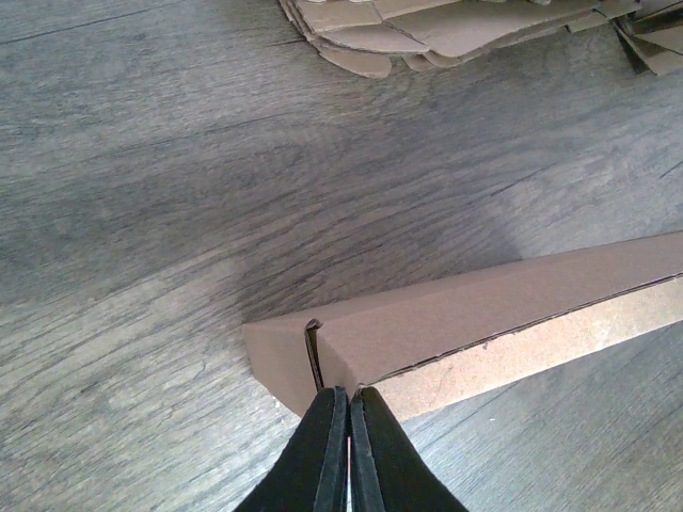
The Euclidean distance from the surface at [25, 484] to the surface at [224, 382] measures 4 in.
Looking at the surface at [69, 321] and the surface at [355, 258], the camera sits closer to the surface at [69, 321].
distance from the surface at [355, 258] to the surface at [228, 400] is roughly 4 in
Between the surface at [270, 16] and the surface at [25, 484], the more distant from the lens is the surface at [270, 16].
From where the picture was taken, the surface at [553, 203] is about 13 in away.
